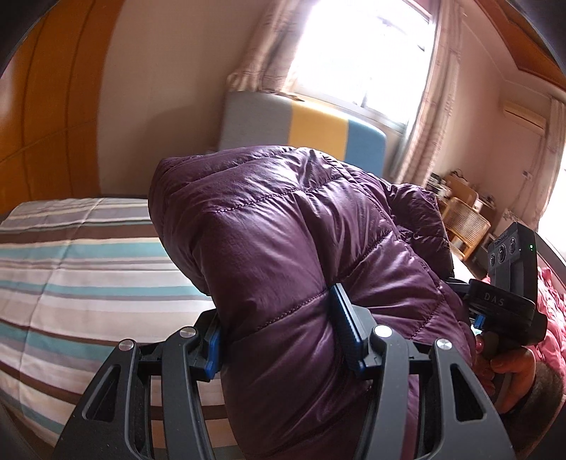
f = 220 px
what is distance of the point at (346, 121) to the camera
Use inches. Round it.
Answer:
45 in.
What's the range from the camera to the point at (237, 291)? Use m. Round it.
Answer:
0.09 m.
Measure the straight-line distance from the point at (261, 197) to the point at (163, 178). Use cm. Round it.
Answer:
7 cm.
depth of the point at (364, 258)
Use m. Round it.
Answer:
0.13 m.
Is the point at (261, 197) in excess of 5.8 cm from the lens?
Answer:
Yes.
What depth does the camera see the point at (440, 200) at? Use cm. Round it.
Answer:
151 cm.
